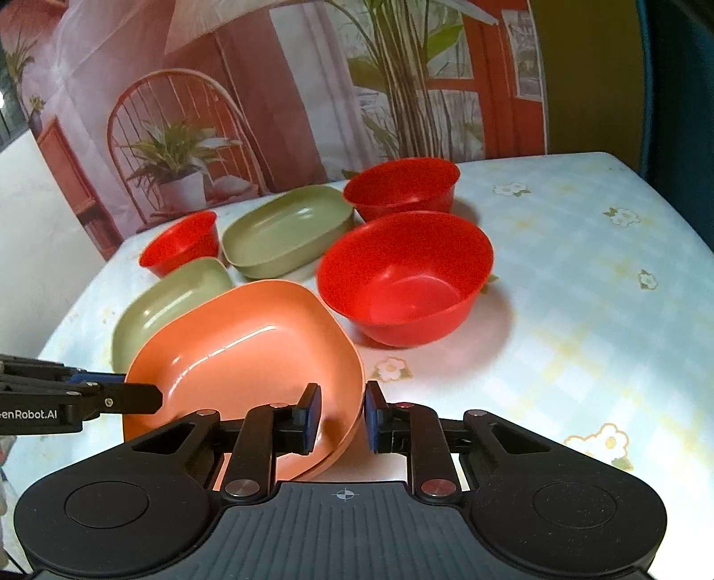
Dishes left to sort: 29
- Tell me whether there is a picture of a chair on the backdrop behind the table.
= Yes, the backdrop shows a chair with a rounded back.
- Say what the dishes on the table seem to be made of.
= They seem to be made of plastic.
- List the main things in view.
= Bowls, dishes, a covered table, a printed backdrop, robot grippers
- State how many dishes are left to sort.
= 29 dishes
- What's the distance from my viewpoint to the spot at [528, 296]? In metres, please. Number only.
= 0.222
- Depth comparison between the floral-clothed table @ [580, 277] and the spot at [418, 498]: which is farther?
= floral-clothed table @ [580, 277]
